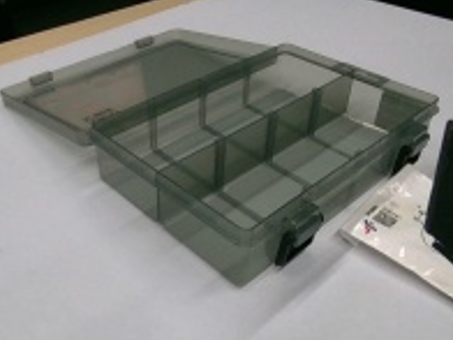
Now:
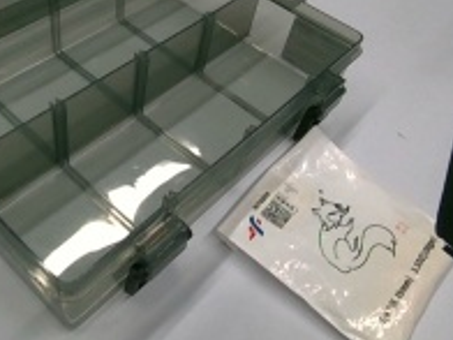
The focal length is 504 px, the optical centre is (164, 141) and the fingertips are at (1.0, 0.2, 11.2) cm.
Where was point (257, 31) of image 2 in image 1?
[352, 108]
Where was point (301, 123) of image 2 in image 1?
[397, 161]
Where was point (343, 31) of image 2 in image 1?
[421, 96]
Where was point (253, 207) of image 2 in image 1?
[365, 214]
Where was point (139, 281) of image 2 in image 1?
[289, 249]
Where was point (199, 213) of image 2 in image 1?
[327, 219]
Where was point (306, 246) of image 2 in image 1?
[412, 239]
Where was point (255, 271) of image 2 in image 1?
[373, 258]
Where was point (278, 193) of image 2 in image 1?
[384, 206]
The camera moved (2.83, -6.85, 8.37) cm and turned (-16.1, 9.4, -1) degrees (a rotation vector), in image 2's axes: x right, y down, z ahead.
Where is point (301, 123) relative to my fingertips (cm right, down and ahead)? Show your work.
Same point in image 1: (397, 161)
Lens distortion: small
Corrected for the turn = (397, 161) rotated by (16.1, -9.4, 1) degrees = (308, 23)
Parallax in y = 23 - 123 = -100 px
Pixels from centre = 23 - 141 = -118 px
Depth = (focal length * move down - pixels from centre * move ahead) / parallax = (504 * (-6.85) - (-118) * 8.37) / (-100) = (-3452.4 - (-987.66)) / (-100) = -2464.74 / (-100) = 24.6 cm
Right of the camera = (x - centre x) * depth / focal length = (301 - 164) * 24.6 / 504 = 6.7 cm
Down from the camera = (y - centre y) * depth / focal length = (123 - 141) * 24.6 / 504 = -0.9 cm
From the fingertips = (right, down, depth) - fingertips = (6.7, -0.9, 24.6) - (1.0, 0.2, 11.2) = (5.7, -1.1, 13.4) cm
Is that point where the fingertips would close? no
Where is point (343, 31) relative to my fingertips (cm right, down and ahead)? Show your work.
Same point in image 1: (421, 96)
Lens distortion: small
Corrected for the turn = (421, 96) rotated by (16.1, -9.4, 1) degrees = (338, -42)
Parallax in y = -42 - 31 = -73 px
Pixels from centre = -42 - 141 = -183 px
Depth = (focal length * move down - pixels from centre * move ahead) / parallax = (504 * (-6.85) - (-183) * 8.37) / (-73) = (-3452.4 - (-1531.71)) / (-73) = -1920.69 / (-73) = 26.3 cm
Right of the camera = (x - centre x) * depth / focal length = (343 - 164) * 26.3 / 504 = 9.3 cm
Down from the camera = (y - centre y) * depth / focal length = (31 - 141) * 26.3 / 504 = -5.7 cm
From the fingertips = (right, down, depth) - fingertips = (9.3, -5.7, 26.3) - (1.0, 0.2, 11.2) = (8.3, -5.9, 15.1) cm
Is that point where the fingertips would close? no
